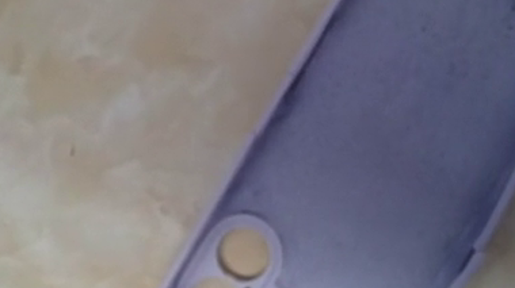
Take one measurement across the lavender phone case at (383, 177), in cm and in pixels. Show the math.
Physical span: about 7.8 cm
Edge pixels: (270, 111), (486, 238)
Apparent span = sqrt((486 - 270)^2 + (238 - 111)^2) = 251 px
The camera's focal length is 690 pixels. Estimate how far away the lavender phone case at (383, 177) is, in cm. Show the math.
Distance from the camera = focal length * physical span / apparent span = 690 * 7.8 / 251 = 21.4 cm
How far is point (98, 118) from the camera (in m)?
0.225
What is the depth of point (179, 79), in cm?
22.5
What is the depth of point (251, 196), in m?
0.212
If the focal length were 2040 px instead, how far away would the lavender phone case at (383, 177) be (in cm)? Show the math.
Distance from the camera = focal length * physical span / apparent span = 2040 * 7.8 / 251 = 63.4 cm
